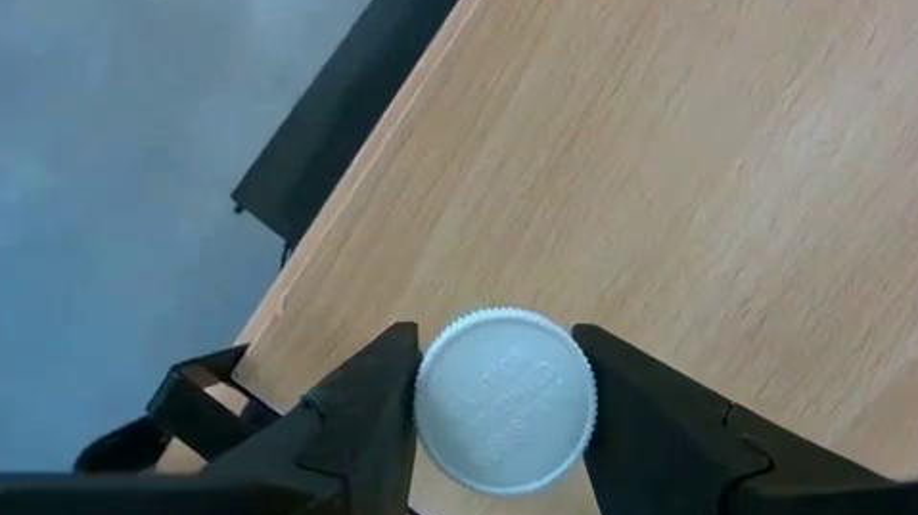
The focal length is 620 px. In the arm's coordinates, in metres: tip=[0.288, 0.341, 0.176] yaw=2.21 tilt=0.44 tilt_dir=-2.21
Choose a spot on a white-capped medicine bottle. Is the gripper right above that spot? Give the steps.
White-capped medicine bottle: pixel (501, 399)
Spot straight below the gripper: (506, 354)
Offset right in the image ~ 0.001 m
Offset up in the image ~ -0.004 m
Image right, in the arm's axes = (cos(yaw), sin(yaw)) = (cos(2.21), sin(2.21)) = (-0.597, 0.803)
Image up, in the arm's axes = (-sin(yaw), cos(yaw)) = (-0.803, -0.597)
Move = offset right * image right + offset up * image up = 0.001 * (-0.597, 0.803) + (-0.004) * (-0.803, -0.597) = (0.003, 0.003) m
New position = tip + move = (0.288, 0.341) + (0.003, 0.003) = (0.291, 0.344) m
Distance to move = sqrt(0.003**2 + 0.003**2) = 0.004 m
Lined up (within 0.02 m)? 0.004 < 0.02, so yes
